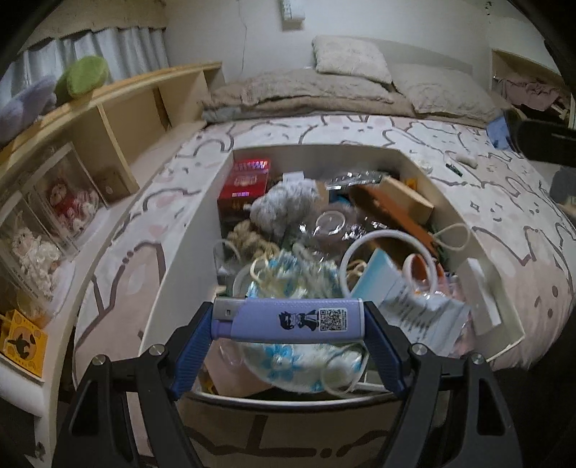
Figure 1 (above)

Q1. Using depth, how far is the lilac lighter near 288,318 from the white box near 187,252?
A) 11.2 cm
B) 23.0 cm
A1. A)

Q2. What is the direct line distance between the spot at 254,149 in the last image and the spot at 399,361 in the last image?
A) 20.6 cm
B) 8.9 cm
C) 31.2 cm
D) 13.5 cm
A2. C)

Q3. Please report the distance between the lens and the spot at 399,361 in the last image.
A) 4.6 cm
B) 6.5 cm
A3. B)

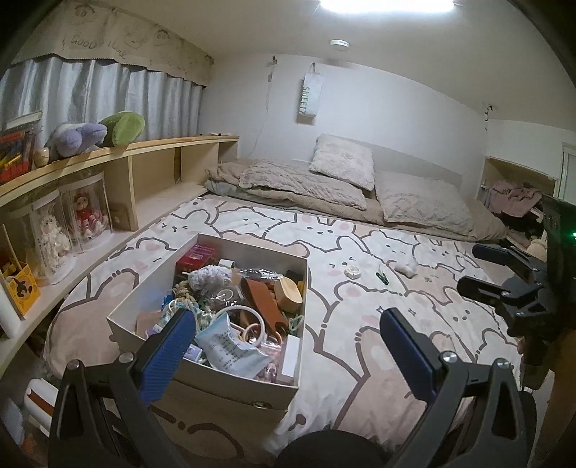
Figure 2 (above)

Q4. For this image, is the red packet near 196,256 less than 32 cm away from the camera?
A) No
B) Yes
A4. A)

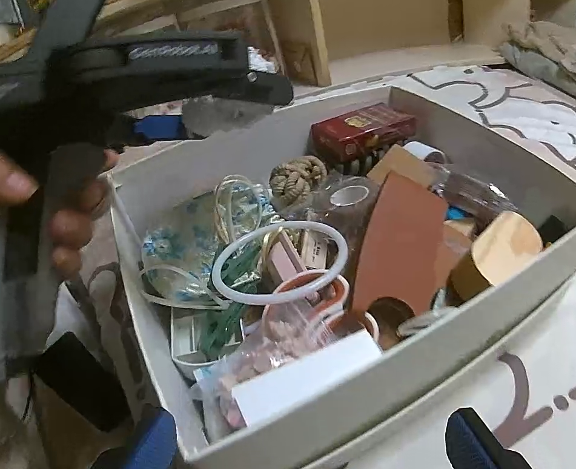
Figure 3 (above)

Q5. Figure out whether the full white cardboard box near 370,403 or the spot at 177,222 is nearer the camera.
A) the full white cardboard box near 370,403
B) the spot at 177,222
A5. A)

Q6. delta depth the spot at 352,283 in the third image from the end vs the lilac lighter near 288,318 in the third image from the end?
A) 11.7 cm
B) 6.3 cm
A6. B)

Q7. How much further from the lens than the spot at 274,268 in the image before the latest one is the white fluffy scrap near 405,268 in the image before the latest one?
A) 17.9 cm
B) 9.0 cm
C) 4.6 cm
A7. A)

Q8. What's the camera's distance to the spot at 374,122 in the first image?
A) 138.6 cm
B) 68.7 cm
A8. B)

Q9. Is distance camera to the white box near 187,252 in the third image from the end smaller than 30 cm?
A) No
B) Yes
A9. B)

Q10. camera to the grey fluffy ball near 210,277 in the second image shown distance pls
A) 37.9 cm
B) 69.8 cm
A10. A)

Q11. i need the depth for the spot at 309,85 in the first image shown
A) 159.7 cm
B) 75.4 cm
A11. B)

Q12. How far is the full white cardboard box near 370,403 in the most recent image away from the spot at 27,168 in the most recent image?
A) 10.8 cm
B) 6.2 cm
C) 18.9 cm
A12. C)

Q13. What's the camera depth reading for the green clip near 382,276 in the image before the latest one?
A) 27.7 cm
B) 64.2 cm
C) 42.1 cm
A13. B)

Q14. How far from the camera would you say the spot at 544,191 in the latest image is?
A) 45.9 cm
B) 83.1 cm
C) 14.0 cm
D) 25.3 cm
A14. D)

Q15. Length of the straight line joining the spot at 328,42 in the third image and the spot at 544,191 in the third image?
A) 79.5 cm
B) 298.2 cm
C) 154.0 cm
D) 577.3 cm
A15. A)

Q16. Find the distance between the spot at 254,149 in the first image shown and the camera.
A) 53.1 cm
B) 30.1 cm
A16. B)

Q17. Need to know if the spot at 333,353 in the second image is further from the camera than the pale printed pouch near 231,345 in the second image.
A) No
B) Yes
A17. B)

